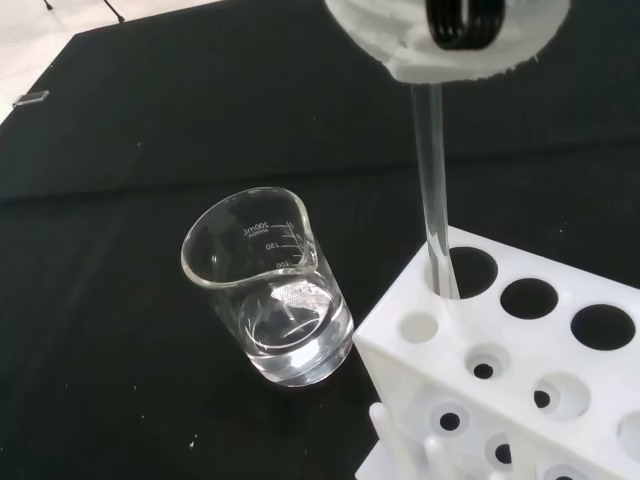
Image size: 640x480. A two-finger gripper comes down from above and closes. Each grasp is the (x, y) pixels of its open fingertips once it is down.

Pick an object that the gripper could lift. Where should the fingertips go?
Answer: [[188, 315], [337, 230]]

